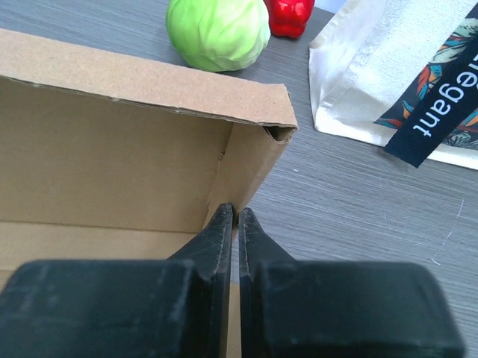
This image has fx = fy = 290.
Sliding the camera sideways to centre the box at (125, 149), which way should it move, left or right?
Left.
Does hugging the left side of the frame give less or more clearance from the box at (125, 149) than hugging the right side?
Less.
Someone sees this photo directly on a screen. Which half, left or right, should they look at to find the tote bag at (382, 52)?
Right.
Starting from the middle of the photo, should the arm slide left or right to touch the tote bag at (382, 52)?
Right.
